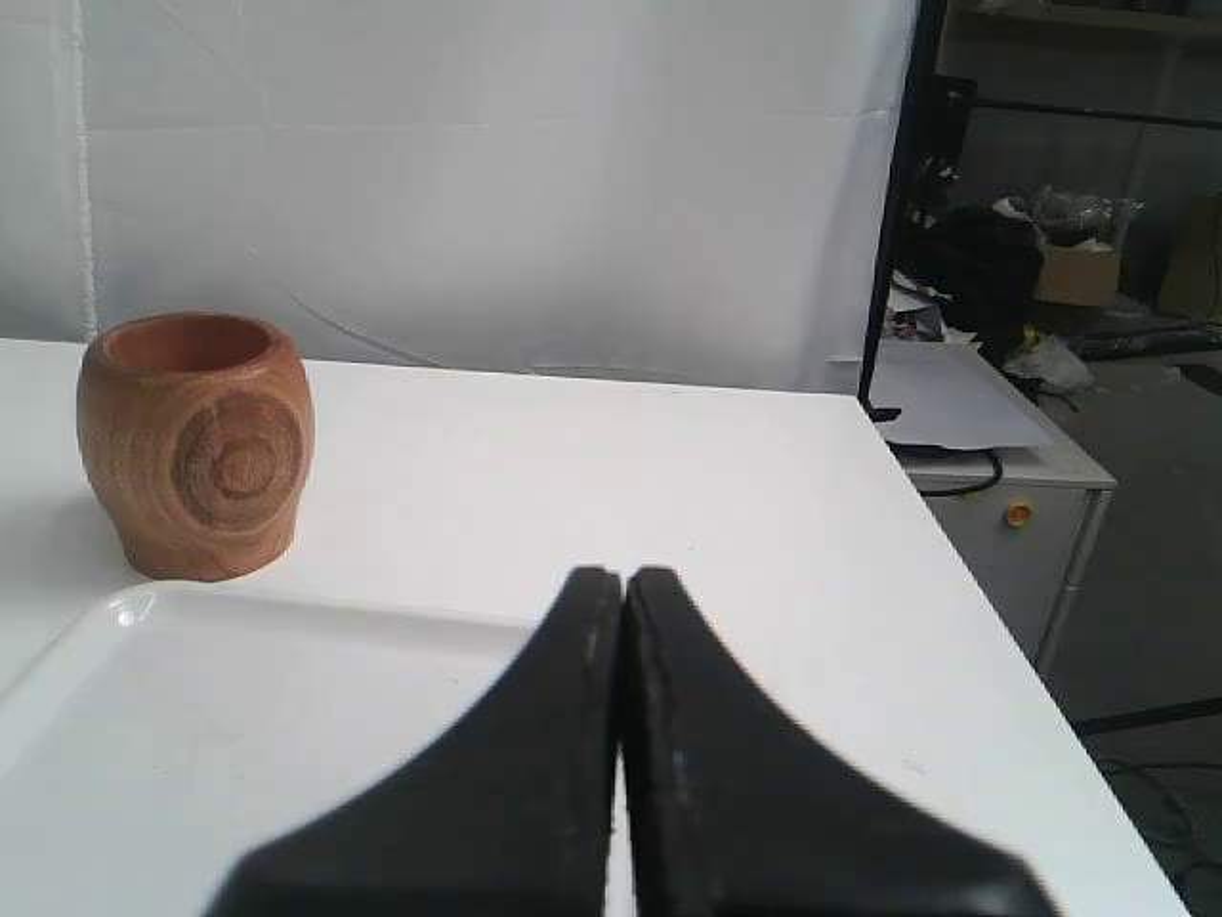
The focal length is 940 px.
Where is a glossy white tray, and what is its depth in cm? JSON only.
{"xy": [209, 736], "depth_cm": 36.8}
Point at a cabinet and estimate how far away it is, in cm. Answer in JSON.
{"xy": [1003, 507], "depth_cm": 101.9}
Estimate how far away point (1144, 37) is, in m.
3.258
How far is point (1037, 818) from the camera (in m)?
0.374
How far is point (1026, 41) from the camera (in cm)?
325.5
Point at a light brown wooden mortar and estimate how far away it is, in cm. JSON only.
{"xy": [197, 446], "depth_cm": 41.6}
